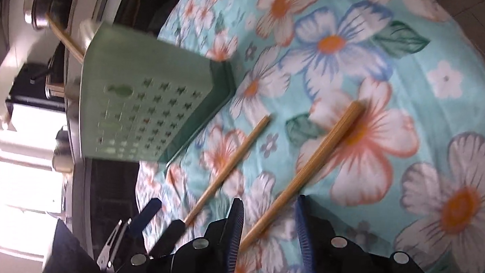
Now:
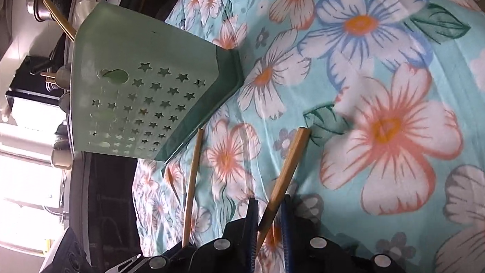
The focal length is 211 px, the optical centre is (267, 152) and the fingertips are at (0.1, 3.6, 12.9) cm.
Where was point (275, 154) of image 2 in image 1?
[260, 155]
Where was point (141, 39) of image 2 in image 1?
[142, 58]
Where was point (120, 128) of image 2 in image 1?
[125, 136]
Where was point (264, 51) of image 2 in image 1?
[252, 64]
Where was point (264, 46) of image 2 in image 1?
[252, 59]
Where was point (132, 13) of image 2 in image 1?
[133, 33]
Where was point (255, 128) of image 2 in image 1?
[246, 134]
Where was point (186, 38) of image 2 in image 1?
[183, 54]
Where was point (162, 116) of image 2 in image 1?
[163, 124]
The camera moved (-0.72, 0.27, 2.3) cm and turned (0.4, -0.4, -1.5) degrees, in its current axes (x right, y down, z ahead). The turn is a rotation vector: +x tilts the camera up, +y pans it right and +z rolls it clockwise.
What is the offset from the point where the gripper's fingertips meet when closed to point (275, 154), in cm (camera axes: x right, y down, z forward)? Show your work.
In image 1: (260, 155)
Lens distortion: too large to triangulate
Depth ≈ 13.1 cm
Right of the camera = (x − centre x) × depth ÷ focal length = (275 − 267) × 13.1 ÷ 211 = 0.5 cm
Down from the camera = (y − centre y) × depth ÷ focal length = (154 − 152) × 13.1 ÷ 211 = 0.1 cm
From the fingertips = (right, down, depth) − fingertips = (0.5, 0.1, 13.1) − (0.1, 3.6, 12.9) = (0.4, -3.5, 0.2) cm
Would closing now pinch that exact spot? no
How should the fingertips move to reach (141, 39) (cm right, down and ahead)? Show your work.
In image 1: (142, 58)
Lens distortion: too large to triangulate
Depth ≈ 11.6 cm
Right of the camera ≈ -9.0 cm
Down from the camera ≈ -8.1 cm
From the fingertips = (right, down, depth) − fingertips = (-9.0, -8.1, 11.6) − (0.1, 3.6, 12.9) = (-9.1, -11.7, -1.3) cm
Would closing now pinch that exact spot? no
